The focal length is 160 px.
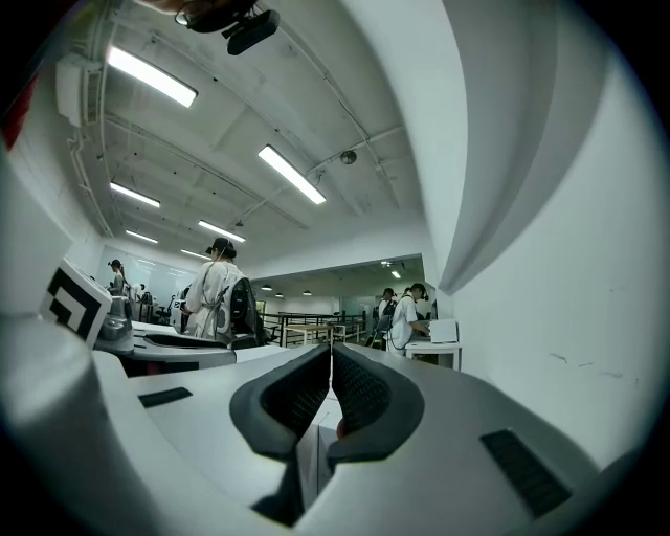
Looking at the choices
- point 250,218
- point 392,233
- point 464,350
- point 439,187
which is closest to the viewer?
point 439,187

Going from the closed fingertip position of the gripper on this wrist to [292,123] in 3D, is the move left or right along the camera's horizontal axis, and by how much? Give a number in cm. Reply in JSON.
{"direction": "left", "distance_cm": 50.7}

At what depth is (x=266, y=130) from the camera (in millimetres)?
1692

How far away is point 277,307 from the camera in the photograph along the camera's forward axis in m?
5.443

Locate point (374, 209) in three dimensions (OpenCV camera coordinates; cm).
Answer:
(84.4, -116.8, 317.0)

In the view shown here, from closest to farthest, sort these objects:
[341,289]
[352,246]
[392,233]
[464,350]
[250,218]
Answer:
[464,350] < [392,233] < [352,246] < [250,218] < [341,289]

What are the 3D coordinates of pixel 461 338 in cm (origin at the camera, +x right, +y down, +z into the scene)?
(133.5, 76.9, 131.6)

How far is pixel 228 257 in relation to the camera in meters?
1.219

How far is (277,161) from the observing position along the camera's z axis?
165.4 cm

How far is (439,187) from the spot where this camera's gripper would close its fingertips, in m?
0.999

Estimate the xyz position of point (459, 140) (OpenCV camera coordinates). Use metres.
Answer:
(0.325, -0.324, 0.283)

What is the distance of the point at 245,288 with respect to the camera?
111.0cm

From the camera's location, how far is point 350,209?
3322 mm

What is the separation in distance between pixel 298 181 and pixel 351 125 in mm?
996

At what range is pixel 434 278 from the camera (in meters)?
2.273

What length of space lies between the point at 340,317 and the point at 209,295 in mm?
4440

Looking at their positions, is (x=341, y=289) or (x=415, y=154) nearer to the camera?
(x=415, y=154)

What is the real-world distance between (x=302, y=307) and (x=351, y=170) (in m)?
4.417

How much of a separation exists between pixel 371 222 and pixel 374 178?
0.981m

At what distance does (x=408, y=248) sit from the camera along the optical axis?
2619 millimetres

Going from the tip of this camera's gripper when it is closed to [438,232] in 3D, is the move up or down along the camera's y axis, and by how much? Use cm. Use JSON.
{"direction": "up", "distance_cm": 34.3}

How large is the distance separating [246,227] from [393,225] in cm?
411.5

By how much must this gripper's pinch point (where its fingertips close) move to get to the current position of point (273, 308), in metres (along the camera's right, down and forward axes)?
(-2.192, 1.511, 5.385)

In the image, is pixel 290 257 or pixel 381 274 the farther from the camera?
pixel 381 274

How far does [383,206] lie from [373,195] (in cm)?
42.6

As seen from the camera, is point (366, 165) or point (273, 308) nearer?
point (366, 165)

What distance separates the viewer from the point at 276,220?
4054 mm
